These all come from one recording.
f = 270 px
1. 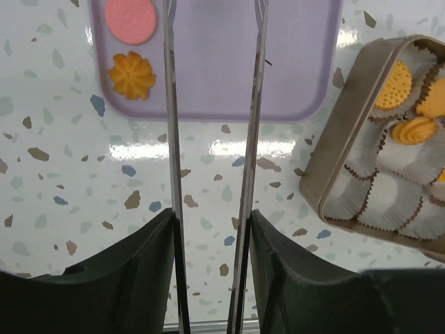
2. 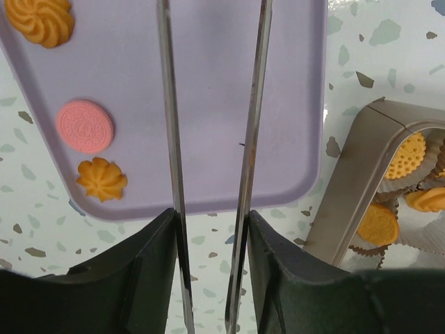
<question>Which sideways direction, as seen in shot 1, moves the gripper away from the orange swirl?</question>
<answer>left</answer>
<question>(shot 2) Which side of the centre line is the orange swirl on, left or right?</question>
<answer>left</answer>
